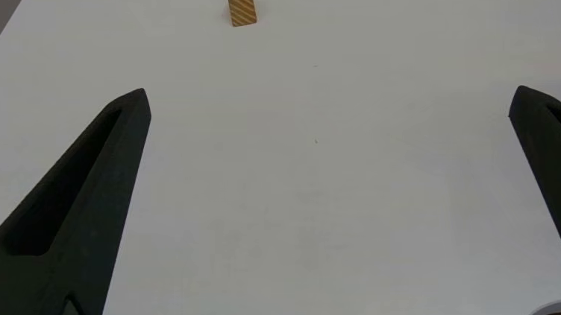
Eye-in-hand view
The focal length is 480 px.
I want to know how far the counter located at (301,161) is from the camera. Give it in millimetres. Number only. 360
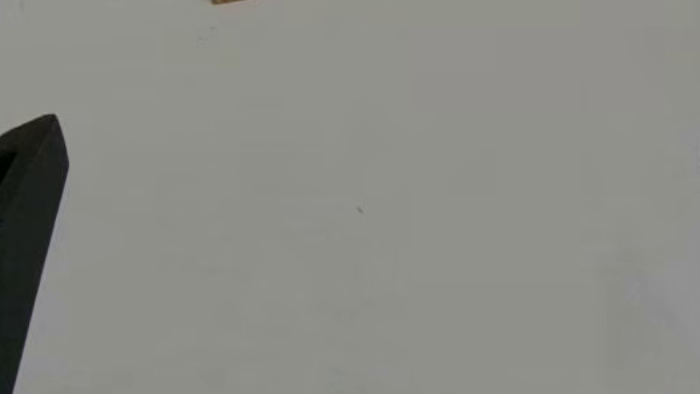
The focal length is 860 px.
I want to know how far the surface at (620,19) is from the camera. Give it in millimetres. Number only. 449
